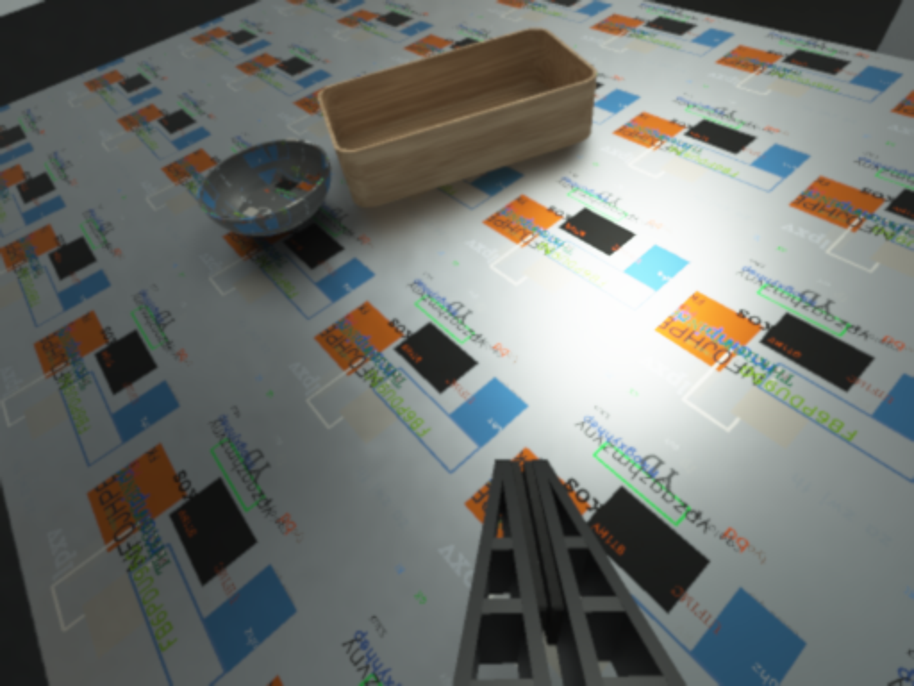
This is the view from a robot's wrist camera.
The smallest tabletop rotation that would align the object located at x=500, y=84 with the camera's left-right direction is 19 deg.
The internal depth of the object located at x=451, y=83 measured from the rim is 1.9 inches.
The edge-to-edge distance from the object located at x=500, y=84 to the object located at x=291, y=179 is 0.3 inches.
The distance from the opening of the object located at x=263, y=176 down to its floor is 1.1 inches.
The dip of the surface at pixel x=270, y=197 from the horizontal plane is 0 deg.
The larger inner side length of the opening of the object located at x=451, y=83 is 8.4 inches.
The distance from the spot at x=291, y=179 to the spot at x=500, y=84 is 8.9 inches.
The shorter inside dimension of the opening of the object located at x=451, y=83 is 4.5 inches.
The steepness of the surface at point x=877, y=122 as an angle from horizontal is 0 deg.
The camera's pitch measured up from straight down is 38 deg.
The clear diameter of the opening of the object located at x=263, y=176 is 4.0 inches.
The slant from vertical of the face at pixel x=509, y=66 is 0 deg.
